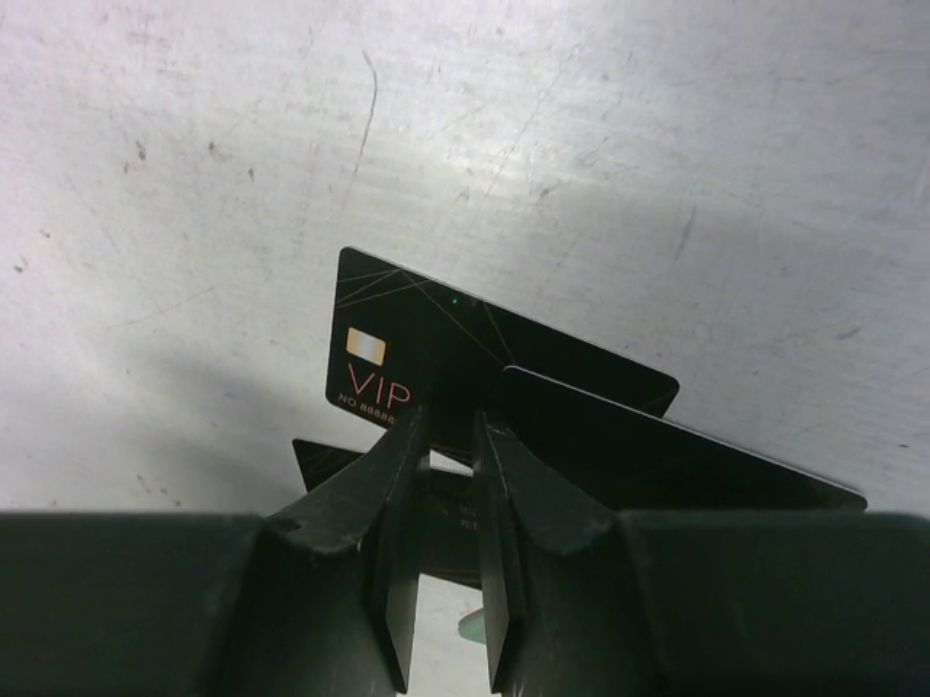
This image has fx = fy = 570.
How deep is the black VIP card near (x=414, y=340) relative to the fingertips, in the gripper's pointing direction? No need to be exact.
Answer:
Moving straight along its axis, the tool tip reaches the level of the black VIP card near (x=414, y=340) after 13 millimetres.
